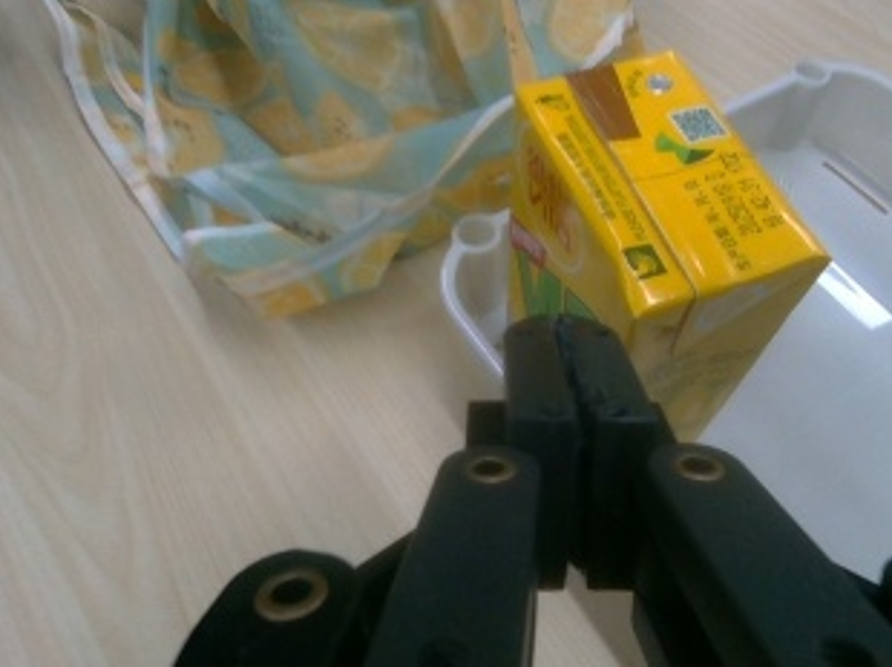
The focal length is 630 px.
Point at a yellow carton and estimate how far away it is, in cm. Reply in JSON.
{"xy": [666, 242], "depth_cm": 11.5}
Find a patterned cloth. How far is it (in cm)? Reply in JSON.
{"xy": [292, 99], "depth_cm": 24.2}
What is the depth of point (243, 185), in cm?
21.5
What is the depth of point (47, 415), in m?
0.211
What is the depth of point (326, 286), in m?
0.202
